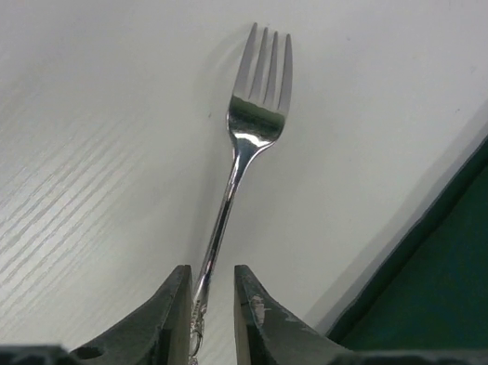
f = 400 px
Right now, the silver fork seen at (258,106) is 7.7 cm from the gripper tips.
